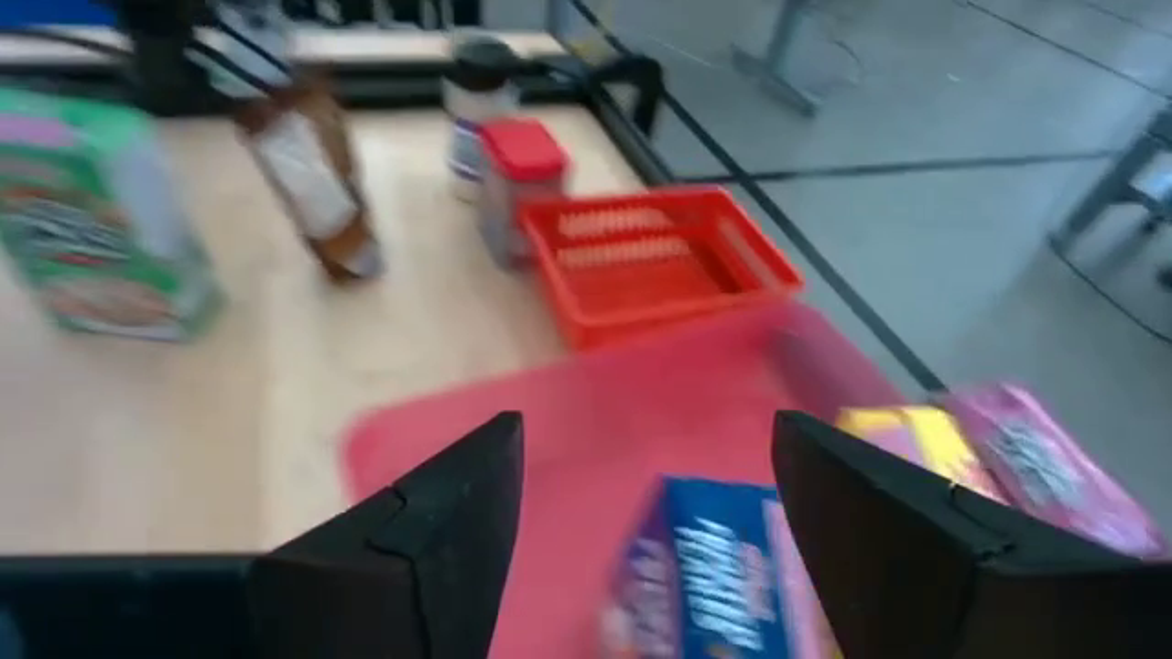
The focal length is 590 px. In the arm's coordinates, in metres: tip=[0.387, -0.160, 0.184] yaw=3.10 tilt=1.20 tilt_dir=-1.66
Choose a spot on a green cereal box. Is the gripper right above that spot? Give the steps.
Green cereal box: at (103, 248)
Where the gripper would land: below the picture
Error right in the picture ≈ -0.235 m
Error up in the picture ≈ 0.169 m
Picture right, in the arm's axes = (cos(yaw), sin(yaw)) = (cos(3.10), sin(3.10)) = (-0.999, 0.042)
Picture up, in the arm's axes = (-sin(yaw), cos(yaw)) = (-0.042, -0.999)
Move = error right × picture right + error up × picture up = -0.235 × (-0.999, 0.042) + 0.169 × (-0.042, -0.999) = (0.228, -0.179) m
Target = tip + move = (0.387, -0.160) + (0.228, -0.179) = (0.615, -0.339) m
Length of the move = √(0.228² + (-0.179)²) = 0.290 m
Lined up (within 0.02 m)? 0.290 ≥ 0.02, so no
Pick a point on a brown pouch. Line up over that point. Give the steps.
Brown pouch: at (290, 121)
Where the gripper would land: below the picture
Error right in the picture ≈ -0.166 m
Error up in the picture ≈ 0.243 m
Picture right, in the arm's axes = (cos(yaw), sin(yaw)) = (cos(3.10), sin(3.10)) = (-0.999, 0.042)
Picture up, in the arm's axes = (-sin(yaw), cos(yaw)) = (-0.042, -0.999)
Move = error right × picture right + error up × picture up = -0.166 × (-0.999, 0.042) + 0.243 × (-0.042, -0.999) = (0.156, -0.250) m
Target = tip + move = (0.387, -0.160) + (0.156, -0.250) = (0.543, -0.410) m
Length of the move = √(0.156² + (-0.250)²) = 0.295 m
Lined up before the move (within 0.02 m)? 0.295 ≥ 0.02, so no
